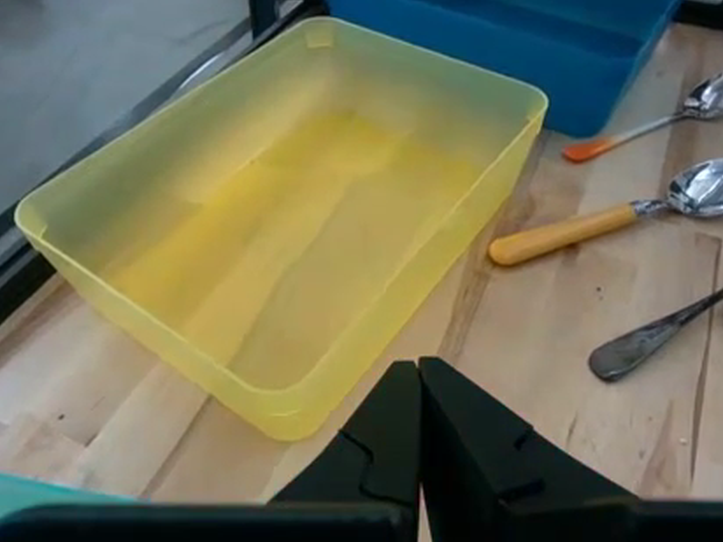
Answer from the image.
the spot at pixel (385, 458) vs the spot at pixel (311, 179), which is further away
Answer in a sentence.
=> I'd go with the spot at pixel (311, 179).
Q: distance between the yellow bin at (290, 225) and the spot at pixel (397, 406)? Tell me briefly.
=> approx 0.294 meters
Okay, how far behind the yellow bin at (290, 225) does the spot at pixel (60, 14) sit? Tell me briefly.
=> Around 2.079 meters deeper.
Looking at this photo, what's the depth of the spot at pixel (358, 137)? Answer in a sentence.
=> The camera is 0.425 meters from the spot at pixel (358, 137).
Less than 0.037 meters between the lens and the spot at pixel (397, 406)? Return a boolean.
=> false
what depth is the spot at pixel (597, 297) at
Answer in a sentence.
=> The depth is 0.325 meters.
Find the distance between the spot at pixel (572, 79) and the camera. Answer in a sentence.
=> That's 0.392 meters.
